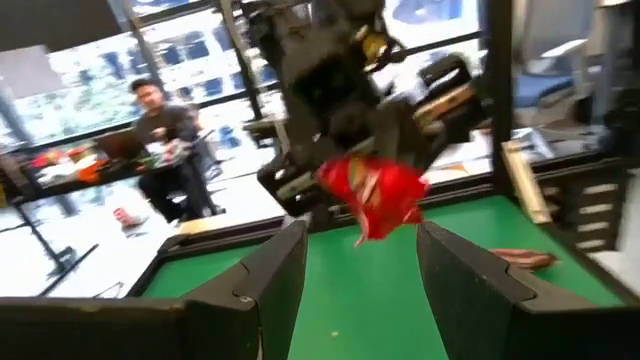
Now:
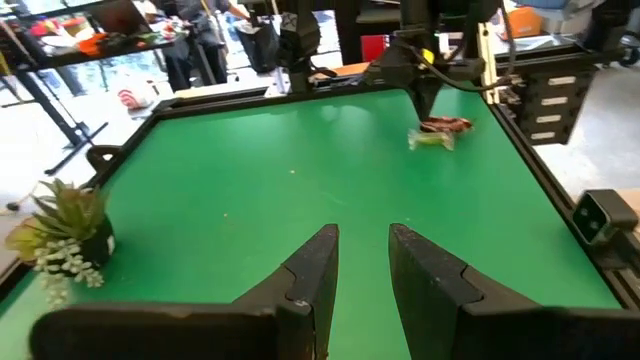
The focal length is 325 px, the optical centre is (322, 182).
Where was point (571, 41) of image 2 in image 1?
[593, 147]
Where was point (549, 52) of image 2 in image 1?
[572, 161]
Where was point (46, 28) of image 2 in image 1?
[47, 159]
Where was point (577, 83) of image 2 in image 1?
[617, 190]
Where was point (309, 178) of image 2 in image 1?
[357, 342]
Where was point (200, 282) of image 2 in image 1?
out of view
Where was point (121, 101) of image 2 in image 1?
[116, 219]
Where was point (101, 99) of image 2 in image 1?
[95, 218]
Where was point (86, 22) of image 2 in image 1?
[88, 150]
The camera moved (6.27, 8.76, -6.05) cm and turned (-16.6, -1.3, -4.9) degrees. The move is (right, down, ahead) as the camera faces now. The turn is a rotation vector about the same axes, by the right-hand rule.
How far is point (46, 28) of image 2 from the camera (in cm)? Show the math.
In image 1: (47, 159)
Lens distortion: small
With the camera's turn undone = (47, 159) rotated by (16.6, 1.3, 4.9) degrees = (46, 36)
Parallax in y = 36 − 28 = 8 px, too small to triangulate
Depth by eye ≈ 211.7 cm
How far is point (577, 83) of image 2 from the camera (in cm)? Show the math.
In image 1: (617, 190)
Lens distortion: small
With the camera's turn undone = (617, 190) rotated by (16.6, 1.3, 4.9) degrees = (640, 120)
Parallax in x = 640 − 577 = 63 px
Pixels from centre = 640 − 322 = 318 px
Depth = (focal length × move right − pixels from centre × move ahead) / parallax = (325 × 6.27 − 318 × (-6.05)) / 63 = (2037.75 − (-1923.9)) / 63 = 3961.65 / 63 = 62.9 cm
